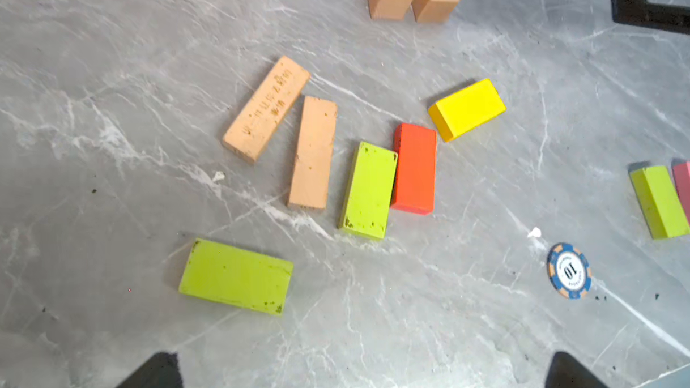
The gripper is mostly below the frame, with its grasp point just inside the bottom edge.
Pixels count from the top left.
(1) side-to-side offset of the red block located at (412,141) from fingertips
Solution: It's 4.0 cm right.
(2) How far left or right should I steer the arm to line up with the lime green block located at (231,275)?
Solution: Roughly 7.6 cm left.
(3) Relative to where the hand is now, is the blue-white token left or right?
Solution: Pretty sure it's right.
(4) Estimate how far the yellow block located at (473,105) sits to the left or right of the gripper tips.
Solution: Best guess: 9.4 cm right.
(5) How far forward must the end effector still travel before its fingertips draw level with the blue-white token?
Solution: Something like 17.5 cm.
